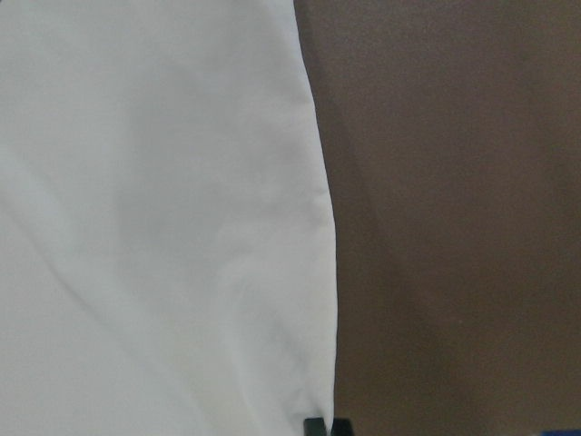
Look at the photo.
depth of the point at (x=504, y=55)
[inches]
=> ~7.9 in
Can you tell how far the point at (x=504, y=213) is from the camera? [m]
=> ~0.195 m
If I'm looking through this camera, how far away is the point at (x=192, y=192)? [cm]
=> ~21.3 cm
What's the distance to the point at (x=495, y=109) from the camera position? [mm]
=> ~199 mm
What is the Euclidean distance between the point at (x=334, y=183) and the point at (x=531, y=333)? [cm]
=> ~11.3 cm
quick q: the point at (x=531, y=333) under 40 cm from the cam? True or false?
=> True
